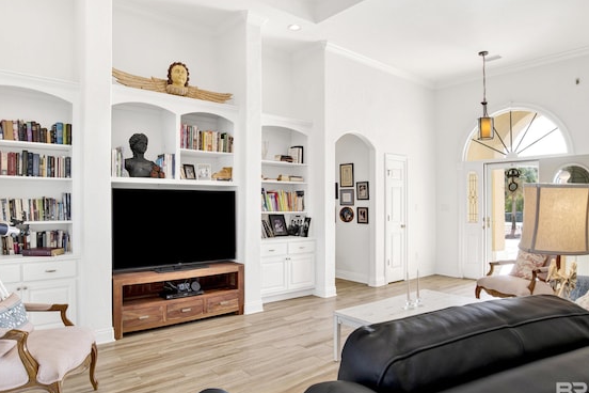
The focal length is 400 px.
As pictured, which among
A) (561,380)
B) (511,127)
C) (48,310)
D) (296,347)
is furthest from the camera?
(511,127)

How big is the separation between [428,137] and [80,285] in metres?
6.02

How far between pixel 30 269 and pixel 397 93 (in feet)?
18.9

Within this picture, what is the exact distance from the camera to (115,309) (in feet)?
12.4

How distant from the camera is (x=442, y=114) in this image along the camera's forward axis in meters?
7.37

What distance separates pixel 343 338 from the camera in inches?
155

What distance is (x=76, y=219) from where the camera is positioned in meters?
3.75

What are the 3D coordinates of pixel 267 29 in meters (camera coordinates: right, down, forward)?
(-0.35, -2.16, 5.22)

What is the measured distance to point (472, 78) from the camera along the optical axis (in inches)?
272

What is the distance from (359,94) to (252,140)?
2.21 metres

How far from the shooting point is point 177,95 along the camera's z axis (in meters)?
4.40

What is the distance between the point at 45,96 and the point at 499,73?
21.1ft

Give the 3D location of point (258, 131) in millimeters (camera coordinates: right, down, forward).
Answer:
(-438, -787, 4904)

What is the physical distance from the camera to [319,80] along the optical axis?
18.9ft

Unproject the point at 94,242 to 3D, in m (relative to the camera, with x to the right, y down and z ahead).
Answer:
(-1.87, 0.43, 3.70)

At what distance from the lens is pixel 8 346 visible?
7.19ft

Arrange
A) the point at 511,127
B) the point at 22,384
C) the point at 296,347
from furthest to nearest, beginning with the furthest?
the point at 511,127, the point at 296,347, the point at 22,384

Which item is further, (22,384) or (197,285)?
(197,285)

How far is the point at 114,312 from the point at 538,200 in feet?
11.9

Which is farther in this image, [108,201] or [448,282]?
[448,282]

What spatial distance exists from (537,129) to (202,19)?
17.1 ft

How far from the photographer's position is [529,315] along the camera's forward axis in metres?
1.06

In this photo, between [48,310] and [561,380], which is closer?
[561,380]
